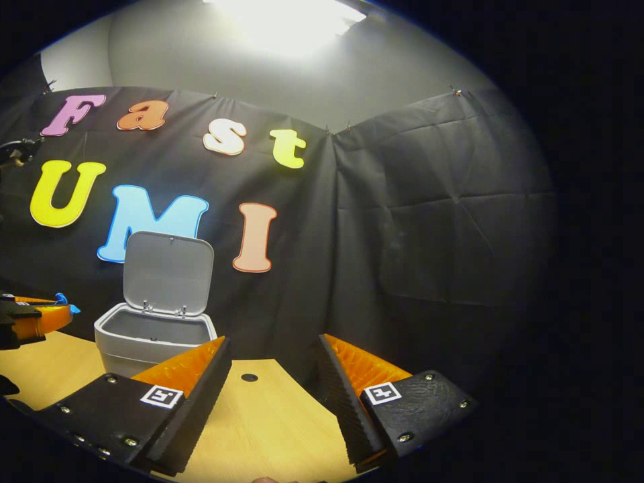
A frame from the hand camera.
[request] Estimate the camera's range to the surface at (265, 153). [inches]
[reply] About 33.2 in.
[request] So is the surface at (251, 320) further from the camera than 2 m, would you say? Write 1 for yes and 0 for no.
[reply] 0
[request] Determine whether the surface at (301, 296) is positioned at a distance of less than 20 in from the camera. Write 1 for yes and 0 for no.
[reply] 0
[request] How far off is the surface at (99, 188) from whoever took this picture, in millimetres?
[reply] Somewhere near 396 mm.
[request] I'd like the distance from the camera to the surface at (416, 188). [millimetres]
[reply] I'd estimate 816 mm.
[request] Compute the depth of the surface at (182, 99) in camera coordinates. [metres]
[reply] The surface at (182, 99) sits about 0.602 m away.
